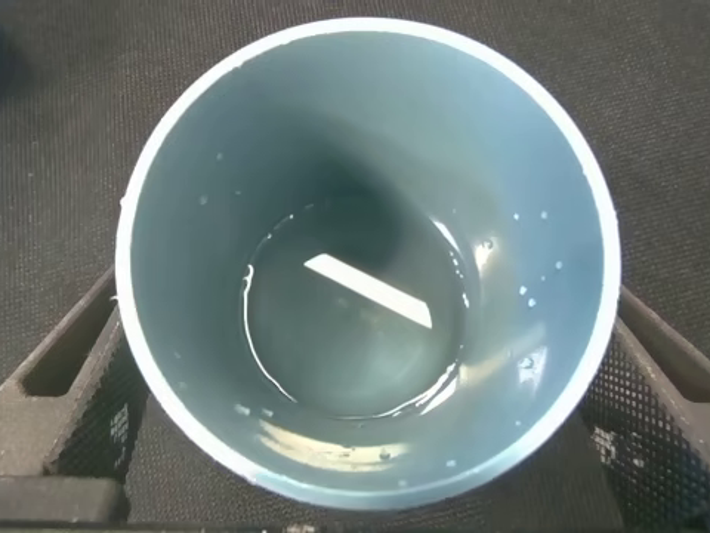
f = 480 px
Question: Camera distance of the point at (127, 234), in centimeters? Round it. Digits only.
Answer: 7

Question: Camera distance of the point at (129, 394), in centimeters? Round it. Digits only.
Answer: 9

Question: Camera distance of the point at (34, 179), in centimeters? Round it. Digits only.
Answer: 17

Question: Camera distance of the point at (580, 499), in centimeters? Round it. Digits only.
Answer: 15

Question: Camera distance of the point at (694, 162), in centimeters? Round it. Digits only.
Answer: 18

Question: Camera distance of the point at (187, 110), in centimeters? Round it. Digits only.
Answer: 8

